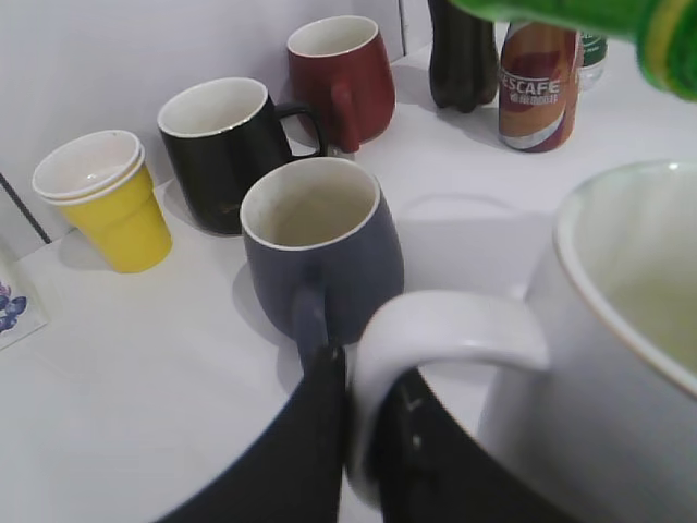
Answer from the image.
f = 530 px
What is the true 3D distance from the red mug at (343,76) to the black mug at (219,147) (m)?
Taking depth into account, the red mug at (343,76) and the black mug at (219,147) are 0.127 meters apart.
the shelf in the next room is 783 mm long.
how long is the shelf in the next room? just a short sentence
the shelf in the next room is 783 mm long.
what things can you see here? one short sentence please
there are several mugs, some yellow paper cups, a few drink containers and a green thing at the top right.
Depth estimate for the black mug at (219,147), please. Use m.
The photo places the black mug at (219,147) at a depth of 0.363 meters.
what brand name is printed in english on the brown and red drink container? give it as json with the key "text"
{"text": "nescafe"}
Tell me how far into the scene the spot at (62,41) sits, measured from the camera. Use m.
The camera is separated from the spot at (62,41) by 0.385 meters.
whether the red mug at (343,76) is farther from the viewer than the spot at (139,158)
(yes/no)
Yes
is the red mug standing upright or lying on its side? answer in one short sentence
the red mug is standing upright.
